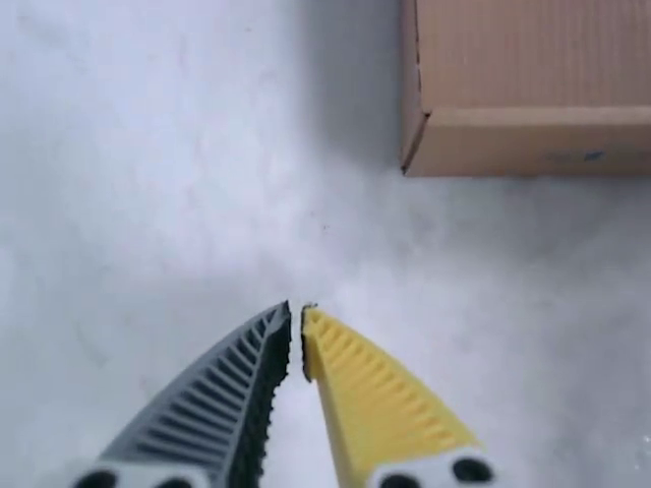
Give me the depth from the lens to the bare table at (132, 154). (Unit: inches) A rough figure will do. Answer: Approximately 7 inches
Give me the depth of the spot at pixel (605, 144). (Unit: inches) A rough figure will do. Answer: Approximately 5 inches
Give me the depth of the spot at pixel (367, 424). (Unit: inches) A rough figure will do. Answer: Approximately 4 inches
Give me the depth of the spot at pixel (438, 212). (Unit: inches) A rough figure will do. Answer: Approximately 7 inches
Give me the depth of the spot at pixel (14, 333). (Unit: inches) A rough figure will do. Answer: Approximately 7 inches
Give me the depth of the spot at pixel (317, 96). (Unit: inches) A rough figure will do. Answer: Approximately 7 inches
